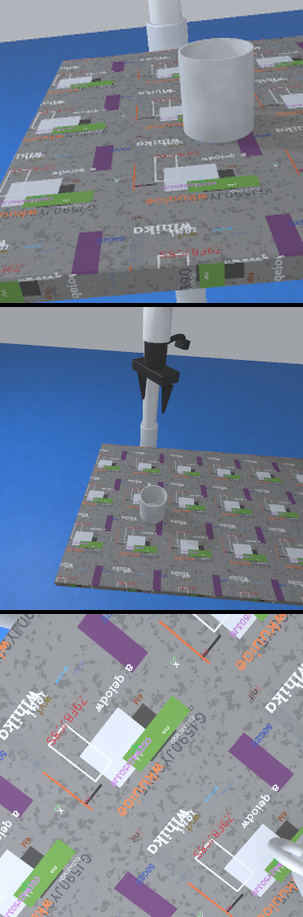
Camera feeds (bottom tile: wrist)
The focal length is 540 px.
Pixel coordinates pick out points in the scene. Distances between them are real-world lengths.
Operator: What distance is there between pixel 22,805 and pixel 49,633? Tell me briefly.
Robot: Approximately 6.1 in.
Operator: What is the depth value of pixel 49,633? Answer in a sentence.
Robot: I'd say 18.7 in.
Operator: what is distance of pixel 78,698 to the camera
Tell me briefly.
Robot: 19.0 in from the camera.
